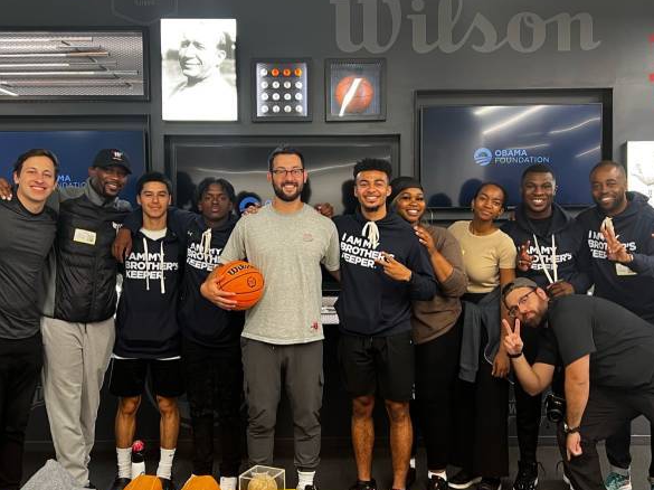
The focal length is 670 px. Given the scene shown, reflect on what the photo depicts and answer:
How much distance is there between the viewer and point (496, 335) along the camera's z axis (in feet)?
12.2

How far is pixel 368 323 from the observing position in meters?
3.50

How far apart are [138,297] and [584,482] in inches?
98.1

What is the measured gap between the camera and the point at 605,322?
10.6 feet

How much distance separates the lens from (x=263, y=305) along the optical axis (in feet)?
11.1

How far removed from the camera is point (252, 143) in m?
4.50

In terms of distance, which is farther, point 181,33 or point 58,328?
point 181,33

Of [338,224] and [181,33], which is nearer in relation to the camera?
[338,224]

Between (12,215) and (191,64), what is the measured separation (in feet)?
5.45

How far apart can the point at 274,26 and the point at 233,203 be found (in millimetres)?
1220

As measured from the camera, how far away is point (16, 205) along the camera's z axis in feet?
11.0

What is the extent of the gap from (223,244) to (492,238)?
4.96 ft

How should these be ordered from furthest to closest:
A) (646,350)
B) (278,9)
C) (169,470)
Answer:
(278,9) > (169,470) > (646,350)

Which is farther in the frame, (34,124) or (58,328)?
(34,124)

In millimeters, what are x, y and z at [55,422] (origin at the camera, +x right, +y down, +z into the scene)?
(-1434, 935, 3534)

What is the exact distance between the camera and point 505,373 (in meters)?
3.71

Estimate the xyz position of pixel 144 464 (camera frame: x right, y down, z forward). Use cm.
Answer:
(-112, 135, 414)

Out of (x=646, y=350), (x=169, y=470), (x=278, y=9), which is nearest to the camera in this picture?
(x=646, y=350)

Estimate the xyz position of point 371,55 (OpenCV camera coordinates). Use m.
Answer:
(0.30, -1.27, 4.49)

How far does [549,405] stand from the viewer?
3709mm

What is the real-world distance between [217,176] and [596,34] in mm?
2723

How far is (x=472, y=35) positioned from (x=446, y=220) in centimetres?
126

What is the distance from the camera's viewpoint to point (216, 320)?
11.9 ft
